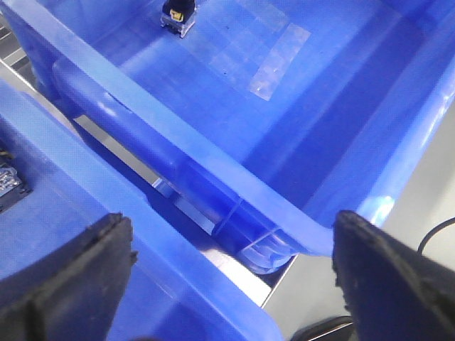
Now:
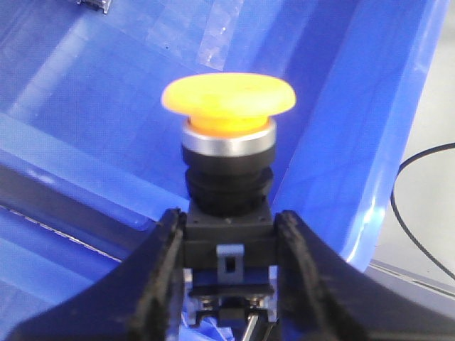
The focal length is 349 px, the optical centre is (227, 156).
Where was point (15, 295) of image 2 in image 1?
[41, 240]
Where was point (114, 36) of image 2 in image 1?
[183, 56]
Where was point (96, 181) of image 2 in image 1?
[150, 114]
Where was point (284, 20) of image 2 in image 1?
[331, 73]
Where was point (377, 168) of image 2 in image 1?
[392, 165]
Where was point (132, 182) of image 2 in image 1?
[178, 122]
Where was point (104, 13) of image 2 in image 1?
[181, 37]
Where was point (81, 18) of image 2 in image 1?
[161, 38]
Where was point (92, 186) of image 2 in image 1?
[146, 117]
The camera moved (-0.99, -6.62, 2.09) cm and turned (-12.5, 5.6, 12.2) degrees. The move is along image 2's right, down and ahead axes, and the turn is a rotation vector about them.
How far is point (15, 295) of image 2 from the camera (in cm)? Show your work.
Same point in image 1: (41, 240)
Lens distortion: small
Without the rotation = (41, 240) rotated by (12.5, -5.6, -12.2) degrees = (18, 206)
Shift in y = 206 − 295 = -89 px
Pixels from centre = 206 − 156 = 50 px
Depth = (focal length × move down − pixels from centre × move ahead) ÷ shift = (349 × (-6.62) − 50 × 2.09) ÷ (-89) = (-2310.38 − 104.5) ÷ (-89) = -2414.88 ÷ (-89) = 27.1 cm
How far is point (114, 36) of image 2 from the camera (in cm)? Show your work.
Same point in image 1: (183, 56)
Lens distortion: small
Without the rotation = (183, 56) rotated by (12.5, -5.6, -12.2) degrees = (111, -19)
Shift in y = -19 − 36 = -55 px
Pixels from centre = -19 − 156 = -175 px
Depth = (focal length × move down − pixels from centre × move ahead) ÷ shift = (349 × (-6.62) − (-175) × 2.09) ÷ (-55) = (-2310.38 − (-365.75)) ÷ (-55) = -1944.63 ÷ (-55) = 35.4 cm
